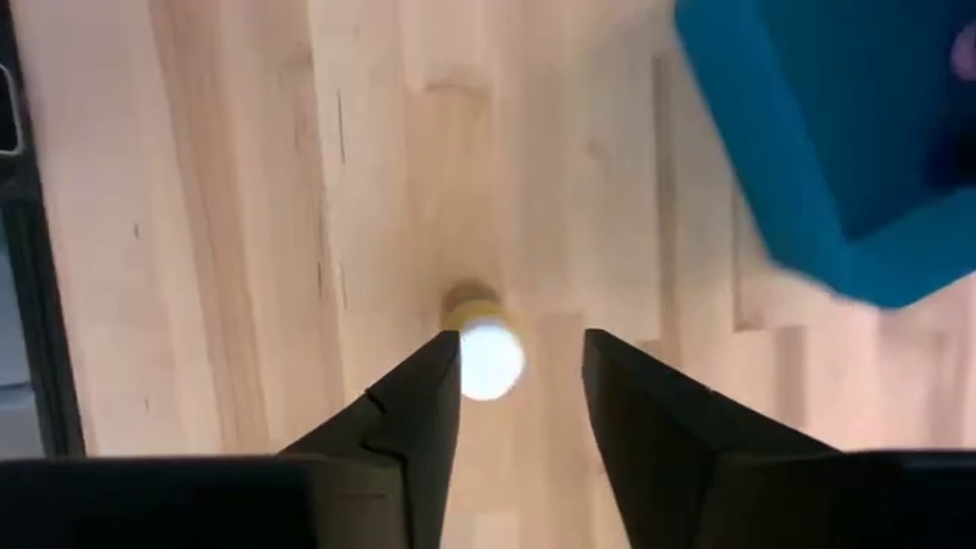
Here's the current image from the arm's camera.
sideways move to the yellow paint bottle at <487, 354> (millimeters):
left by 10
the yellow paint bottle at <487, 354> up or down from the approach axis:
down
